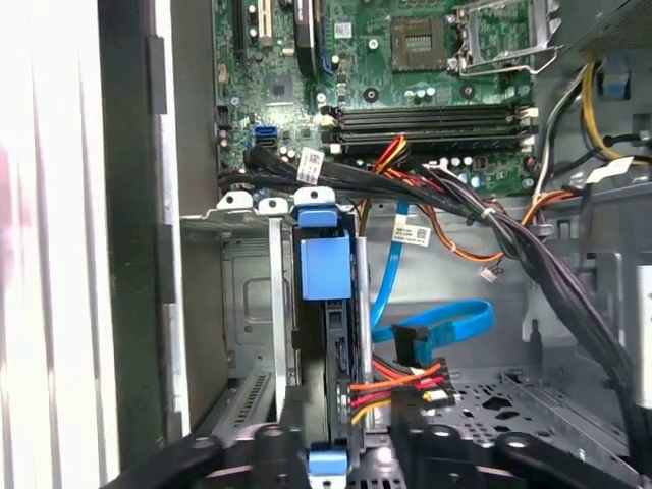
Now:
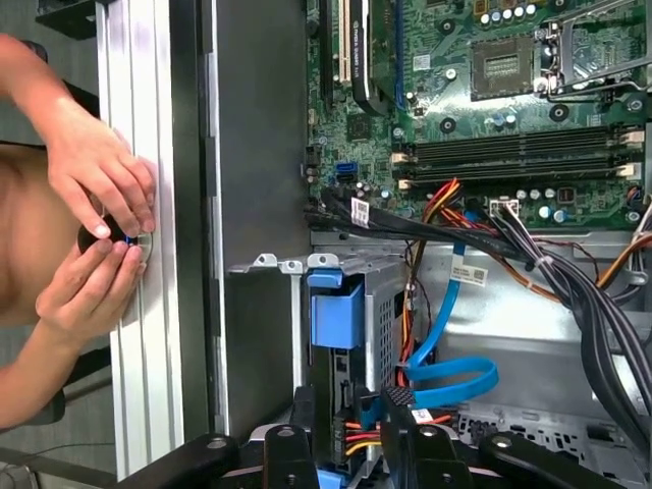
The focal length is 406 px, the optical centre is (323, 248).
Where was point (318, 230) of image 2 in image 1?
hidden
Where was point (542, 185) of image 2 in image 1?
[460, 154]
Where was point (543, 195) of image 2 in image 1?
[462, 162]
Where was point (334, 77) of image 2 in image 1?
[250, 33]
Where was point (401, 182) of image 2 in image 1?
[334, 146]
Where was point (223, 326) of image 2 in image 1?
[179, 289]
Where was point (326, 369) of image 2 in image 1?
[318, 328]
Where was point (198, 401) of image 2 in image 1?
[144, 397]
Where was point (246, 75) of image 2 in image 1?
out of view
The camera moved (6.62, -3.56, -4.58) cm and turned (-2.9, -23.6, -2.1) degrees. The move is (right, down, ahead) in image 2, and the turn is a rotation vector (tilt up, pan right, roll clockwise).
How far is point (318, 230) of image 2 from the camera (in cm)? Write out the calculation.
In image 1: hidden, so can't triangulate
Estimated depth ≈ 36.0 cm
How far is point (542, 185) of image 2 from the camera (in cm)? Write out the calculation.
In image 1: (460, 154)
Lens distortion: small
Corrected for the turn = (460, 154) rotated by (2.9, 23.6, 2.1) degrees = (702, 112)
Disparity in x = 702 - 542 = 160 px
Pixels from centre = 702 - 323 = 379 px
Depth = (focal length · move right - pixels from centre · move ahead) / disparity = (406 · 6.62 - 379 · (-4.58)) / 160 = (2687.72 - (-1735.82)) / 160 = 4423.54 / 160 = 27.6 cm
